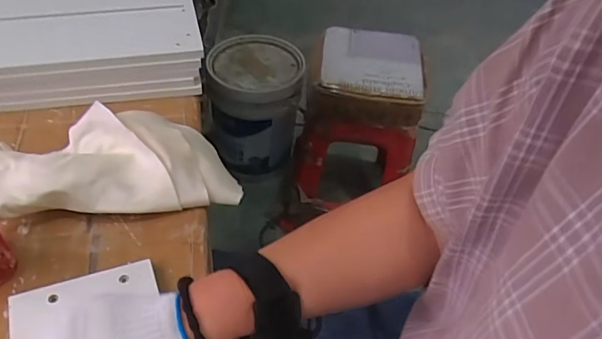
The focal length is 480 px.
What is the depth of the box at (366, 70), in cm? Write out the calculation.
Opposite edges: (309, 77), (425, 77)
Real size ~ 30.3 cm
Apparent size = 425 - 309 = 116 px
Distance from the camera = focal length * real size / apparent size = 480 * 30.3 / 116 = 125.4 cm
